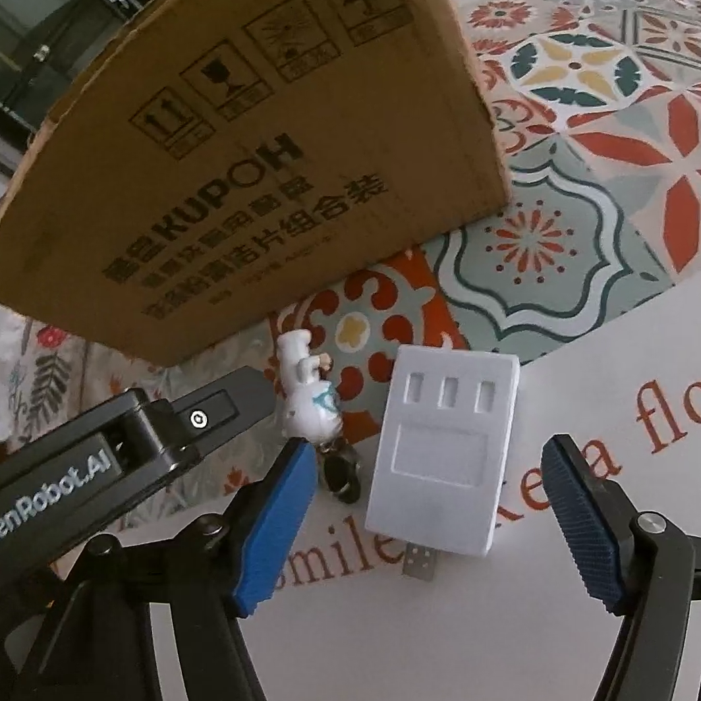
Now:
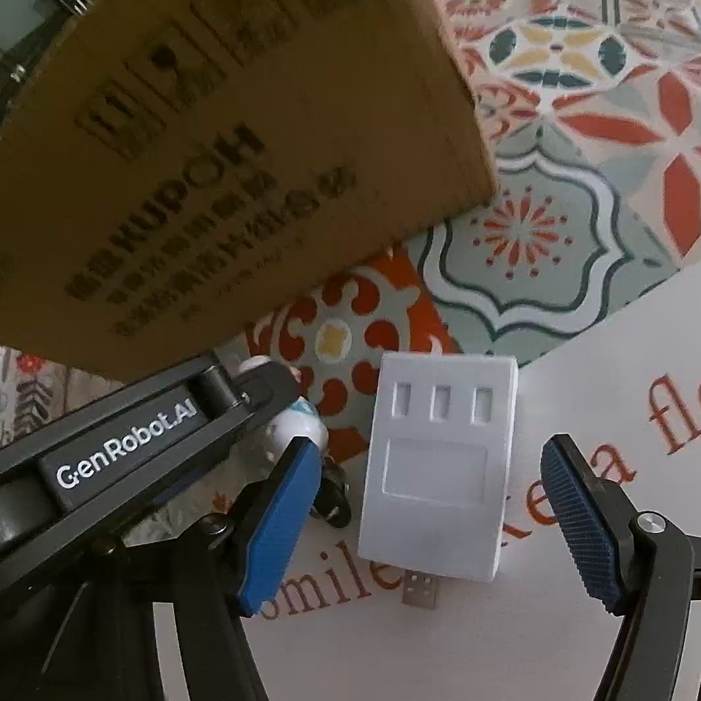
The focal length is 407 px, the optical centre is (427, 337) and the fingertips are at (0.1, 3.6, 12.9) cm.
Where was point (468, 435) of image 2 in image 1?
[471, 423]
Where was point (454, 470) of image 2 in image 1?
[457, 454]
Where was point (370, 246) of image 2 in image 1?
[391, 247]
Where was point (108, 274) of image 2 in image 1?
[147, 259]
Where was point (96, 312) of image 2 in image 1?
[130, 294]
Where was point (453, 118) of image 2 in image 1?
[474, 138]
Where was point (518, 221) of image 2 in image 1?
[528, 231]
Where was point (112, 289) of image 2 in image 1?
[149, 273]
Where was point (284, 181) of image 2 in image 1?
[319, 186]
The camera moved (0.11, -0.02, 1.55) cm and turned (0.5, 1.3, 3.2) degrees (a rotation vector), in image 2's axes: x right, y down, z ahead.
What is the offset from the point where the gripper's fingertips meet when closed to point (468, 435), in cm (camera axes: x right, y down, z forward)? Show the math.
Same point in image 1: (471, 423)
Lens distortion: small
Without the rotation = (471, 423) rotated by (-0.5, -1.3, -3.2) degrees = (467, 424)
Shift in y = 424 - 435 = -11 px
Pixels from centre = 424 - 337 = 87 px
Depth = (focal length * move down - pixels from centre * move ahead) / shift = (407 * (-0.02) - 87 * 1.55) / (-11) = (-8.14 - 134.85) / (-11) = -142.99 / (-11) = 13.0 cm
Right of the camera = (x - centre x) * depth / focal length = (468 - 427) * 13.0 / 407 = 1.3 cm
Down from the camera = (y - centre y) * depth / focal length = (435 - 337) * 13.0 / 407 = 3.1 cm
Offset = (right, down, depth) - fingertips = (1.3, 3.1, 13.0) - (0.1, 3.6, 12.9) = (1.2, -0.5, 0.1) cm
Between the fingers? yes
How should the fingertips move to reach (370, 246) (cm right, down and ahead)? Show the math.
Same point in image 1: (391, 247)
Lens distortion: small
Without the rotation = (391, 247) rotated by (-0.5, -1.3, -3.2) degrees = (377, 253)
Shift in x = 377 - 370 = 7 px, too small to triangulate
Depth by eye ~ 17.0 cm
Right of the camera = (x - centre x) * depth / focal length = (370 - 427) * 17.0 / 407 = -2.4 cm
Down from the camera = (y - centre y) * depth / focal length = (246 - 337) * 17.0 / 407 = -3.8 cm
Offset = (right, down, depth) - fingertips = (-2.4, -3.8, 17.0) - (0.1, 3.6, 12.9) = (-2.5, -7.4, 4.1) cm
Between the fingers? no
